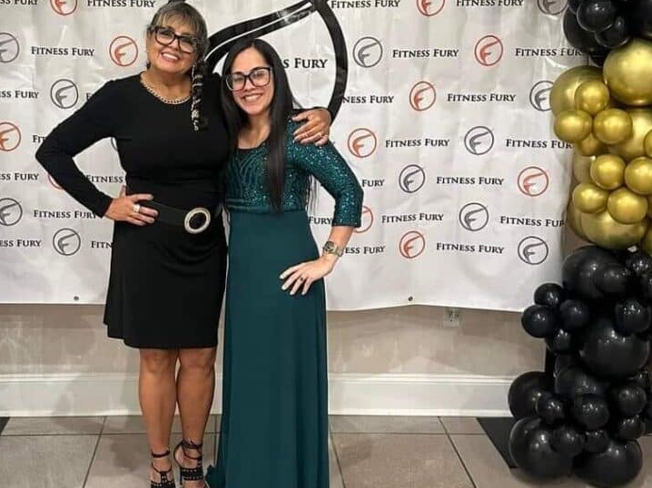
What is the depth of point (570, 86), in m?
2.518
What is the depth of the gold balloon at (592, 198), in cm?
240.6
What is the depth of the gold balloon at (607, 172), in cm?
232.7
